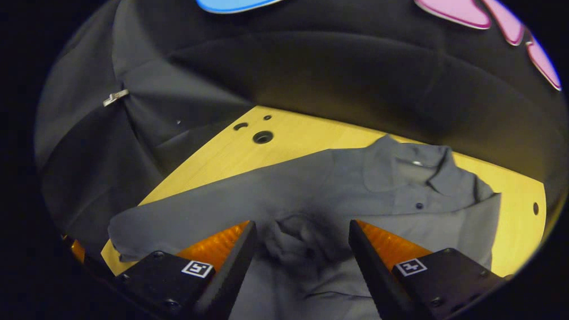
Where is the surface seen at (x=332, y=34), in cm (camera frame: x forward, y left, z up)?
(22.0, -7.4, 22.9)

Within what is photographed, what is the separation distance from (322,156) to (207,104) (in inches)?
18.34

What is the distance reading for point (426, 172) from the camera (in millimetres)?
285

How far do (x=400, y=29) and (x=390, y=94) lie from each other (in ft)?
0.498

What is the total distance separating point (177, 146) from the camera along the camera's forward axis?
679 mm

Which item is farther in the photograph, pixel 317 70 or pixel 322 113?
pixel 322 113

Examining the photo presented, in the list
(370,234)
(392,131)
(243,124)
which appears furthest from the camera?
(243,124)

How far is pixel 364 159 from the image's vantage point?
34.1 cm

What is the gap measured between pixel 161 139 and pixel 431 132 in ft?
2.990

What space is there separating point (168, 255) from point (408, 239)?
0.959 ft

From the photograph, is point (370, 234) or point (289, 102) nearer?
point (370, 234)

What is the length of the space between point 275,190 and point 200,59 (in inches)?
18.13

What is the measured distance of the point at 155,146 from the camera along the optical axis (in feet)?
2.102

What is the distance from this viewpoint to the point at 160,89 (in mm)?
489

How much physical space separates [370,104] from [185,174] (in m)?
0.468

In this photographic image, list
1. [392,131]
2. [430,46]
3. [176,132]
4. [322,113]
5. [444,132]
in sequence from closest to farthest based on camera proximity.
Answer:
[430,46] < [444,132] < [392,131] < [322,113] < [176,132]

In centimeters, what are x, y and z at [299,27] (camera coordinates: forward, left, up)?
(23.0, -1.9, 25.3)

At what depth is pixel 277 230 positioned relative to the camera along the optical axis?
0.258 metres

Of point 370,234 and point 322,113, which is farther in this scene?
point 322,113

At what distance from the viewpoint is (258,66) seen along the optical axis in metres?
0.366

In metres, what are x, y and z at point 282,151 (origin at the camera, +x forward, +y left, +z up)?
(0.412, 0.004, 0.021)

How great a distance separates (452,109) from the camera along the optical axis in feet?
0.712

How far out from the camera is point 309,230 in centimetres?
24.8
